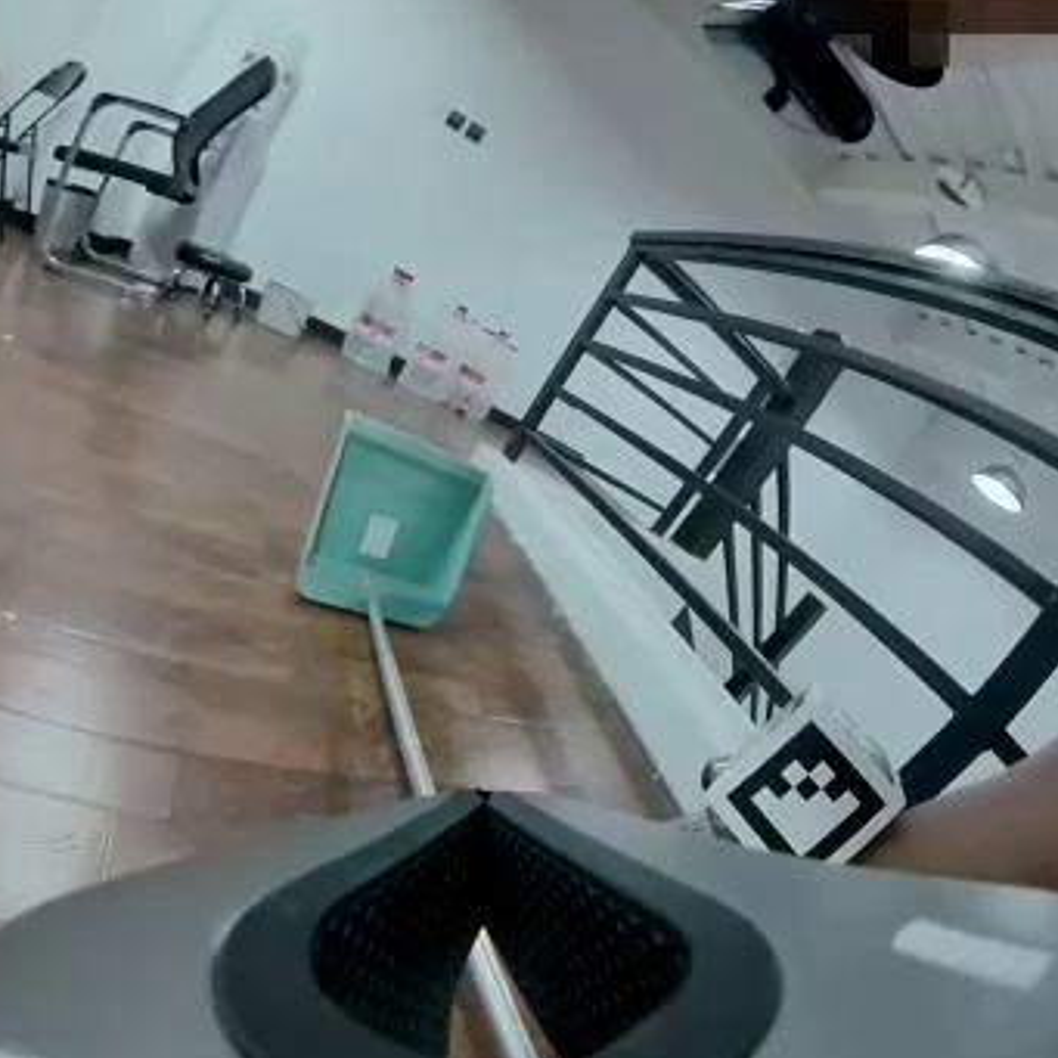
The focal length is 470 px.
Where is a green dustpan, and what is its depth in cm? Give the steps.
Pixel: (401, 510)
Endpoints: (372, 603), (424, 441)
Size in pixels = √((424 − 372)² + (603 − 441)²) = 170 px
Real size ≈ 24.0 cm
Distance from the camera = focal length × real size / size in pixels = 470 × 24.0 / 170 = 66.4 cm
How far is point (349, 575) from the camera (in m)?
0.634
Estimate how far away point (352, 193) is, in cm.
183.5
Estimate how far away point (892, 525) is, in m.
3.669
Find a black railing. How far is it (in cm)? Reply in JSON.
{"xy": [739, 470], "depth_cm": 180.5}
